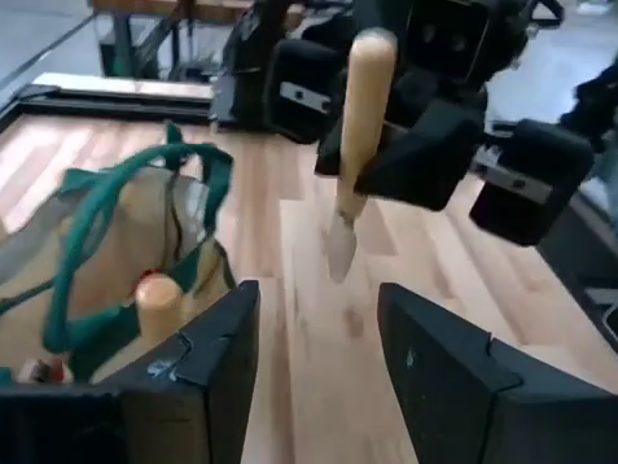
whether the point at (x=288, y=217) is farther from the viewer than the point at (x=8, y=48)
Return JSON.
Answer:
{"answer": false}
Distance of the trowel at (x=355, y=141) from camera < 300 mm? Return JSON.
Answer:
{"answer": true}
Which is farther away in this picture, the point at (x=406, y=297) or the point at (x=283, y=445)? Return JSON.
Answer:
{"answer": "point at (x=283, y=445)"}
